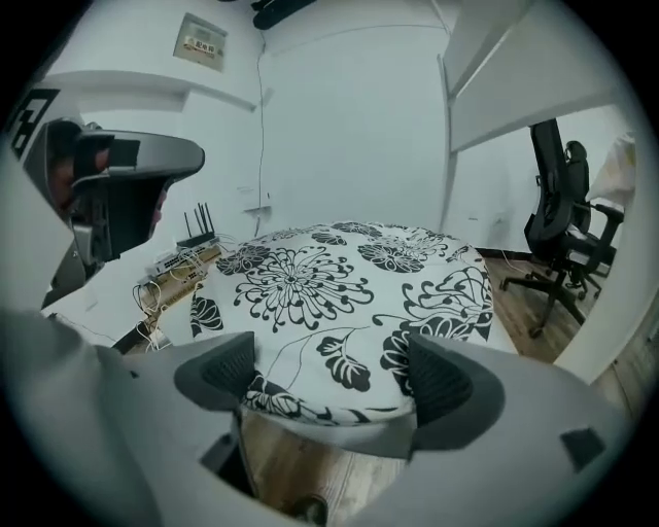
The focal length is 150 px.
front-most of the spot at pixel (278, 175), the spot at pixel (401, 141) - The spot at pixel (401, 141)
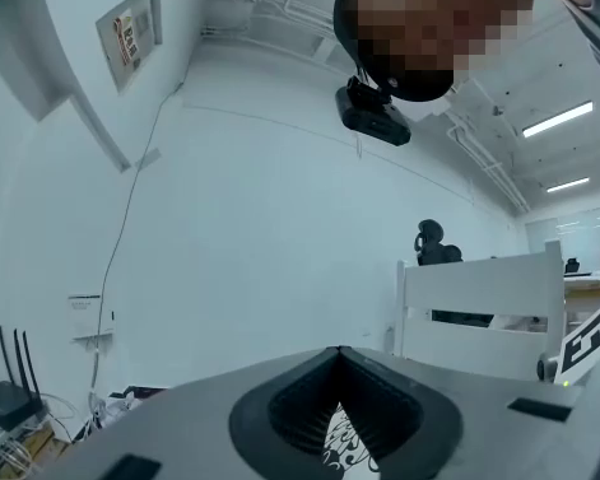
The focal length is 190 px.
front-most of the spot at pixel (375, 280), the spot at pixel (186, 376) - The spot at pixel (186, 376)
